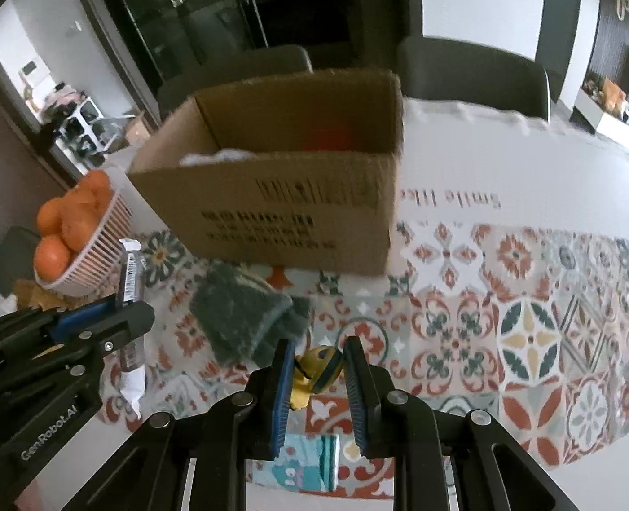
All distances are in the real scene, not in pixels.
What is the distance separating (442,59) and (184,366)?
0.677 m

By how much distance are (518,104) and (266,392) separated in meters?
0.680

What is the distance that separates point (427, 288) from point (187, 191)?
0.801 feet

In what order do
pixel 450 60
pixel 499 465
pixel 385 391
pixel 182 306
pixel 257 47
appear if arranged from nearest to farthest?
pixel 499 465 < pixel 385 391 < pixel 182 306 < pixel 450 60 < pixel 257 47

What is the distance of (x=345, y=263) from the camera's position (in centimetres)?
26.6

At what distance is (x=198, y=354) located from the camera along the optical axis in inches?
10.64

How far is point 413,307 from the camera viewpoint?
0.848 feet

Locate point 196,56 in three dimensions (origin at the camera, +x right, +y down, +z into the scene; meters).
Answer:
(-0.642, -1.108, 1.130)

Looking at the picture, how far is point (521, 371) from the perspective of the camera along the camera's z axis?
20.1 centimetres

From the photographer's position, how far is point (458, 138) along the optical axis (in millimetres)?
374

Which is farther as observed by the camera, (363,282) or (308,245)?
(363,282)

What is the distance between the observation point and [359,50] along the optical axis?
1192 mm

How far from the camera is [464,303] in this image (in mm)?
250

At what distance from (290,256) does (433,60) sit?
19.61 inches

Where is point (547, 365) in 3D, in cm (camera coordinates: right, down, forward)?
(24.5, 11.0, 19.5)

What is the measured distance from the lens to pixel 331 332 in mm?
261

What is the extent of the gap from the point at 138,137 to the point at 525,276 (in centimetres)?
189.2

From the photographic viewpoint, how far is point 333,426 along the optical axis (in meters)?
0.215

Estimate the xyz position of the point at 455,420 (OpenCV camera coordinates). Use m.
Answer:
(0.042, 0.048, 0.064)

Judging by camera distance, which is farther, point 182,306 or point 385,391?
point 182,306

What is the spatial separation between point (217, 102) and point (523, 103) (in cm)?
60.3

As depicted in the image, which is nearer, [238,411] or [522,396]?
[238,411]

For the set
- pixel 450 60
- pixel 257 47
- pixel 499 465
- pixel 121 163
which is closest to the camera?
pixel 499 465
